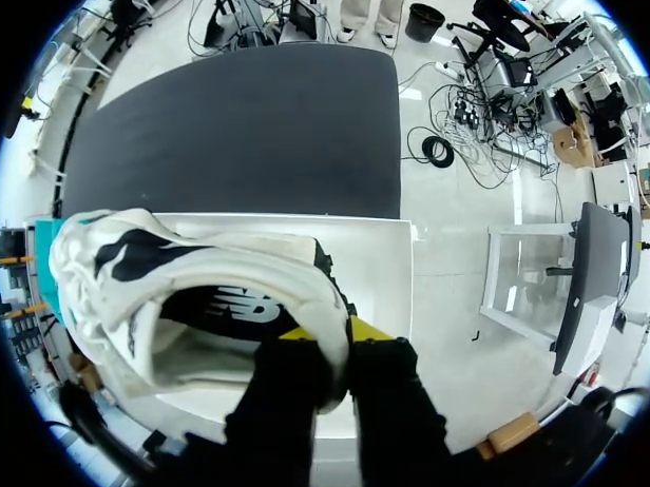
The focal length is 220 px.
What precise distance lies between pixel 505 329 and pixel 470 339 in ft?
1.237

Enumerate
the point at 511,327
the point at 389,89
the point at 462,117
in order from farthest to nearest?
the point at 462,117 > the point at 511,327 > the point at 389,89

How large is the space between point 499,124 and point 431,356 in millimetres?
1566

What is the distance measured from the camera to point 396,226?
0.209m

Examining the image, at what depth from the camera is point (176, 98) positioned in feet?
1.127

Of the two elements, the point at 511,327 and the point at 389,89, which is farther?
the point at 511,327

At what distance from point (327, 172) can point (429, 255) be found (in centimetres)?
97.8

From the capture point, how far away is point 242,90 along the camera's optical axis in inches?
13.44

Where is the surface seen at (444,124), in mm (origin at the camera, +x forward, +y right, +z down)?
(1061, 718, -717)

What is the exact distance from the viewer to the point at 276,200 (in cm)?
35.0

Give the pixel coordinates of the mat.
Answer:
[246,129]

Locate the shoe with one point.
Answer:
(193, 296)

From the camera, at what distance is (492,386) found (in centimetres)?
117.2

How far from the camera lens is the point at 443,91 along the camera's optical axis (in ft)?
3.421

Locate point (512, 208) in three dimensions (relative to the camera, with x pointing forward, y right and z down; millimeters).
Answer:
(1091, 1260, -232)

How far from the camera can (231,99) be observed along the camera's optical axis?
343 mm

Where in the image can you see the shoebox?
(387, 265)

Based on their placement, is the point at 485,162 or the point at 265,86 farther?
the point at 485,162

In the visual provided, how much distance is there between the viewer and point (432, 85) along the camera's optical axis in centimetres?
104.4

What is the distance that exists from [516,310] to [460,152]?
1.184 metres
